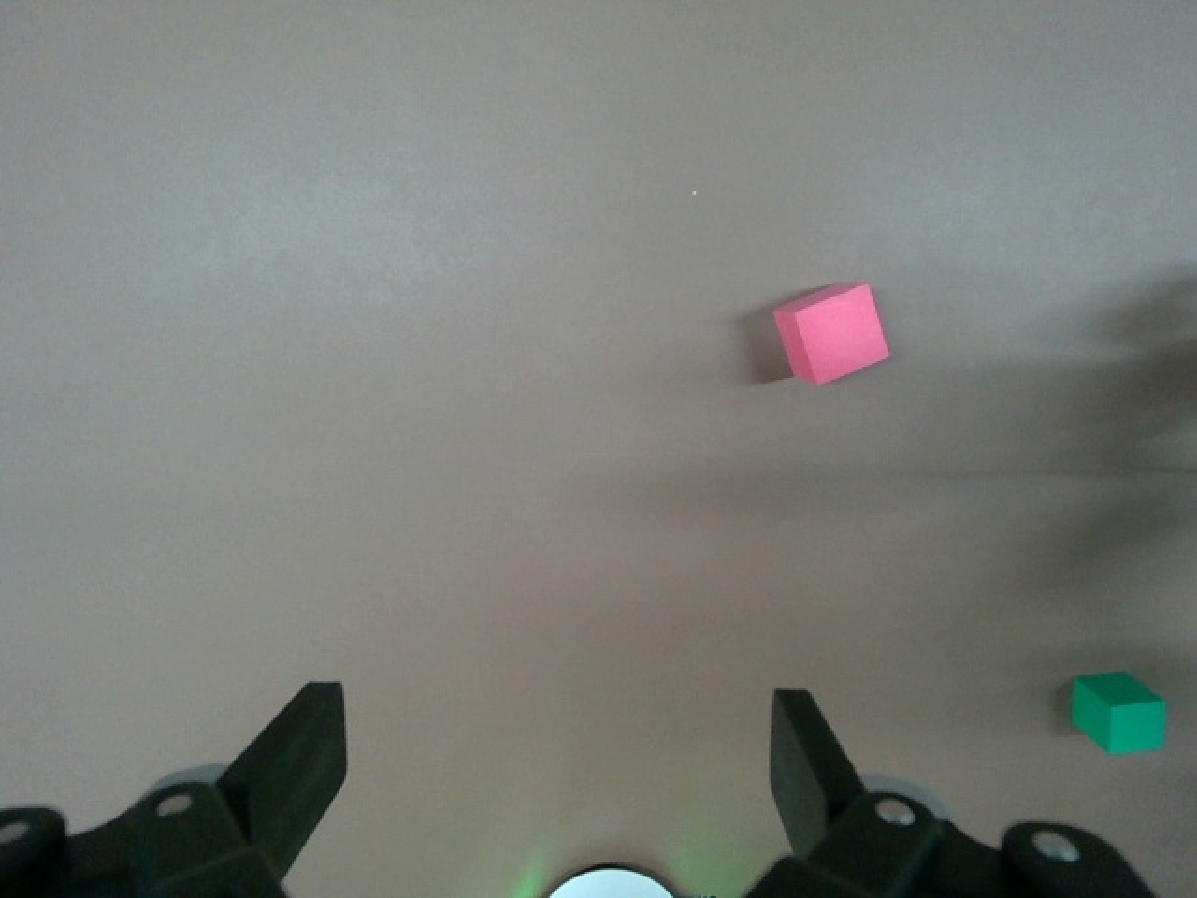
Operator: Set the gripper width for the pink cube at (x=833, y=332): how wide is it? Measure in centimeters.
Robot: 7.3cm
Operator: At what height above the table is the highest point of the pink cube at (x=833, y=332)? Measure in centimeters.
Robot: 6.0cm
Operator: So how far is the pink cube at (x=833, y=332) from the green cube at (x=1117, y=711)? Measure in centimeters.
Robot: 43.9cm
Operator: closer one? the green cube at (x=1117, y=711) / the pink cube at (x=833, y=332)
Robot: the pink cube
